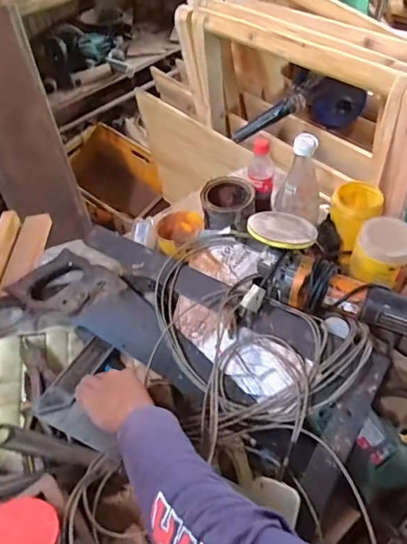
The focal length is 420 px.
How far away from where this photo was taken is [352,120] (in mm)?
1063

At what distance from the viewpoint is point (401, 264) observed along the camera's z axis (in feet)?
2.126

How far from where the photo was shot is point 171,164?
4.646ft

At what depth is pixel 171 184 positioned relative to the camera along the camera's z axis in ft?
4.990

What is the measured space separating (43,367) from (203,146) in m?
0.781

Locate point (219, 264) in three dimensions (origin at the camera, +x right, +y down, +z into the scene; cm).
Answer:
(2.8, -1.4, 71.5)

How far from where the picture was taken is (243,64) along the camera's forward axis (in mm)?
1156

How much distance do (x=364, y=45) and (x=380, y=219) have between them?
1.244 ft

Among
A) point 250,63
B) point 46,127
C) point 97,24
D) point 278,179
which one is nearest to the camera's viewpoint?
point 278,179

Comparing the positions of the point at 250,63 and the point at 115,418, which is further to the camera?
the point at 250,63

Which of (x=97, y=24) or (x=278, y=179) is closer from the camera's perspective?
(x=278, y=179)

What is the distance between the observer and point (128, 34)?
2.095 meters

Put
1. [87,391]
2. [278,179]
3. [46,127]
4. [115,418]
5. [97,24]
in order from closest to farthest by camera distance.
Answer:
[115,418], [87,391], [278,179], [46,127], [97,24]

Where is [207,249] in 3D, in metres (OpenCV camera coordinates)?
(0.008, -0.041, 0.728)

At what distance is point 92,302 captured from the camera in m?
0.720

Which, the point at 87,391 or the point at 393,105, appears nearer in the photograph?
the point at 87,391

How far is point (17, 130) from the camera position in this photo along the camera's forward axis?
4.315 ft

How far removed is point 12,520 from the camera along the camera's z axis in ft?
1.522

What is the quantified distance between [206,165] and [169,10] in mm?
1492

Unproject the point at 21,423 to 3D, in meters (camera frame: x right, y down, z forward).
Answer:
(-0.267, 0.220, 0.636)

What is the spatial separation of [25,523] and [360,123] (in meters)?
1.120

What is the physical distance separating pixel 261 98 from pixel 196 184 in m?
0.335

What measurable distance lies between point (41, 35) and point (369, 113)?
1.594m
